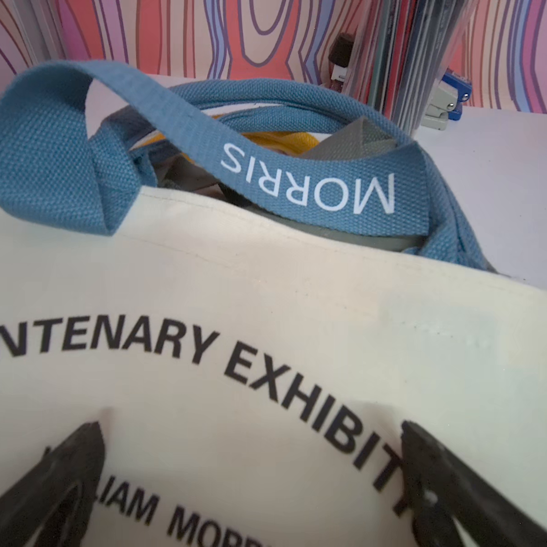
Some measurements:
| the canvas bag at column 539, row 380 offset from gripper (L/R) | Right by 0.10 m |
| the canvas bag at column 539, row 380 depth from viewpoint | 0.10 m |
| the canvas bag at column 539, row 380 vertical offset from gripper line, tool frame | Up by 0.01 m |
